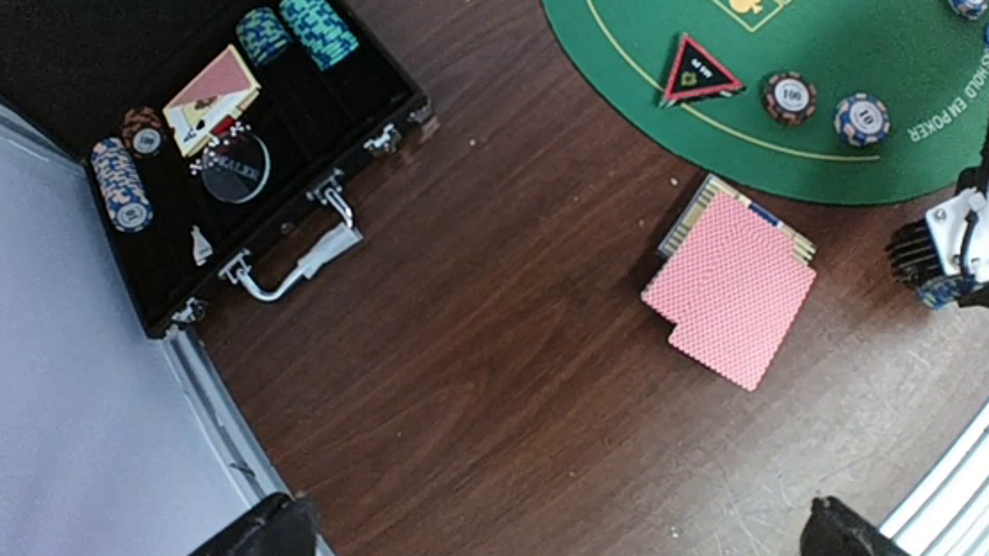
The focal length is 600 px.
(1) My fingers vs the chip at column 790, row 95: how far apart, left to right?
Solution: 177 millimeters right
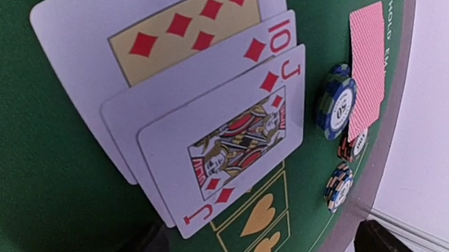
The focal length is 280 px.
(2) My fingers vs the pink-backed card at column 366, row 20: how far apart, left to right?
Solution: 74 millimeters right
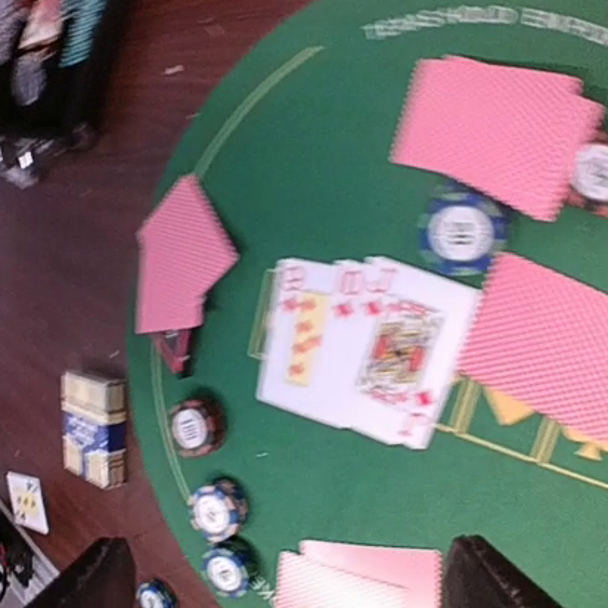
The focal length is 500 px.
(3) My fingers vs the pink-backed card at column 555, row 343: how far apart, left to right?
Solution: 127 millimeters right
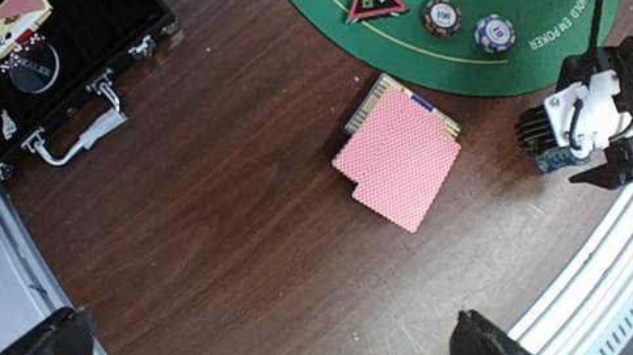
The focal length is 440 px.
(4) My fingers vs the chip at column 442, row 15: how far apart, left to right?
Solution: 178 millimeters right
